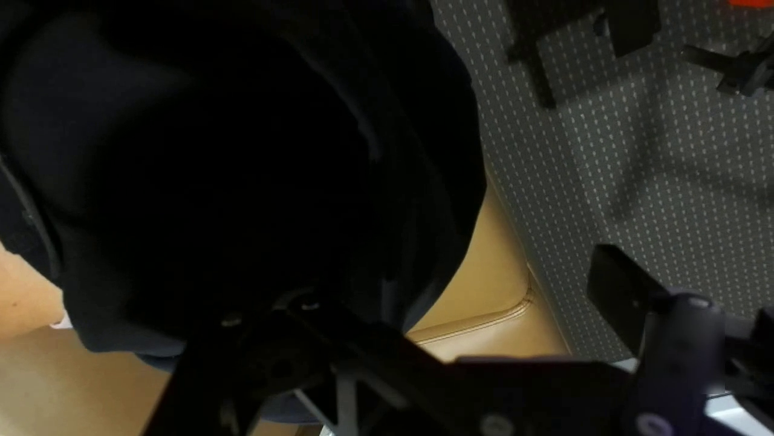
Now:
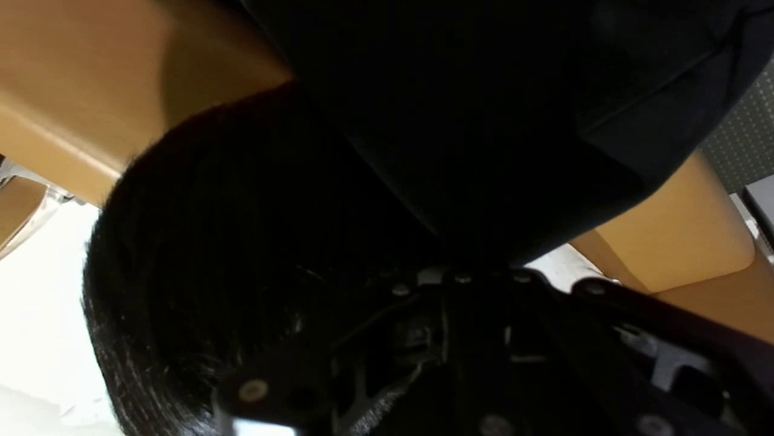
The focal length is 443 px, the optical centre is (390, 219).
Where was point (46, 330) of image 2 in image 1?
out of view
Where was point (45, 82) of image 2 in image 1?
out of view
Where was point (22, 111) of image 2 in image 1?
out of view
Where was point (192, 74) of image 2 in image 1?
out of view
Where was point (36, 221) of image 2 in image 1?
out of view
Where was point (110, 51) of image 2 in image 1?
out of view
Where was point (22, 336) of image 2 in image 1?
out of view
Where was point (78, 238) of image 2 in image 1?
out of view
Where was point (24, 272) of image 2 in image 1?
out of view
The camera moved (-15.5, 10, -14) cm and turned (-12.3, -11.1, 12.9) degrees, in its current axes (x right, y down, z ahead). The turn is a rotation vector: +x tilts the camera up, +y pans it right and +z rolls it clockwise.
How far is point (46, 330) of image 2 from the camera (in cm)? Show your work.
Match in image 1: out of view, so can't triangulate
Depth by eye ≈ 133.2 cm
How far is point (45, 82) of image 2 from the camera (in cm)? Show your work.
Match in image 1: out of view, so can't triangulate
Depth by eye ≈ 61.4 cm
